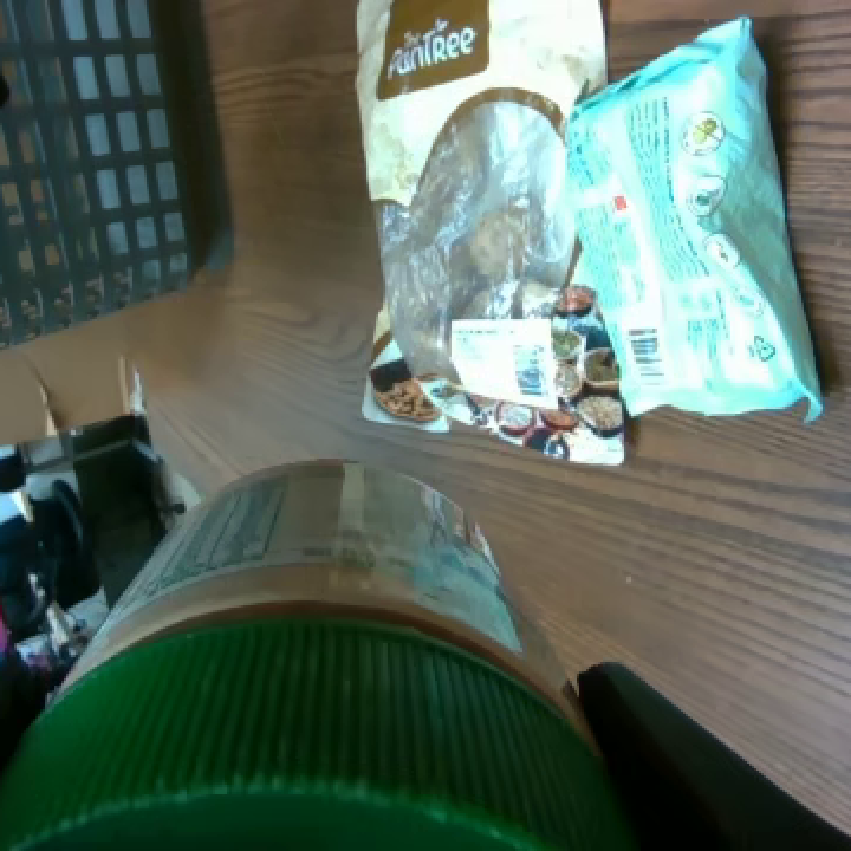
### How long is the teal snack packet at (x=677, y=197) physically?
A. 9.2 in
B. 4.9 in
B

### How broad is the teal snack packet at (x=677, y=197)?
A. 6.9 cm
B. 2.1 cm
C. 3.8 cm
A

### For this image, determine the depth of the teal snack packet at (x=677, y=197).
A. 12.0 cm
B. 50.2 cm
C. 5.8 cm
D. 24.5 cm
D

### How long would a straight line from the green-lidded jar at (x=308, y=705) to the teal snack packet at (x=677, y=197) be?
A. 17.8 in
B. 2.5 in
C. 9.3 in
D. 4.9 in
C

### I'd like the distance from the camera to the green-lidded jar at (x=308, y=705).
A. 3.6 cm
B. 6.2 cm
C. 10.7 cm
B

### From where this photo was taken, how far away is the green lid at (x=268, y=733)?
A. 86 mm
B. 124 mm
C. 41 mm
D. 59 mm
D

